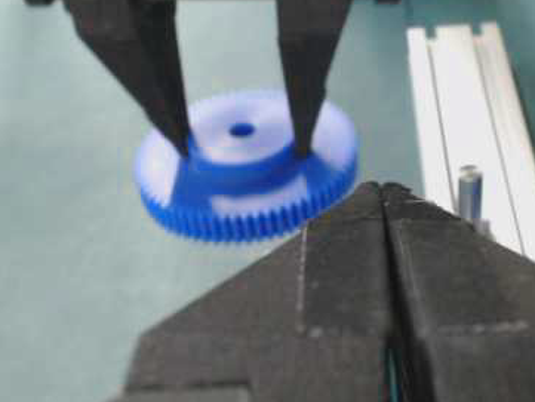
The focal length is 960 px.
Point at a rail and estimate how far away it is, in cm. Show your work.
Location: (473, 111)
Endpoints: (421, 169), (529, 139)
Size in the image = sqrt((529 - 421)^2 + (169 - 139)^2) = 112 px
Physical size: about 7.5 cm
Depth = focal length * physical size / size in the image = 960 * 7.5 / 112 = 64.3 cm
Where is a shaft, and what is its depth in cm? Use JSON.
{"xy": [472, 193], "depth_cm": 48.9}
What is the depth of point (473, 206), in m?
0.503
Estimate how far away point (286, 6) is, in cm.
38.7
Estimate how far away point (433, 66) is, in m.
0.711
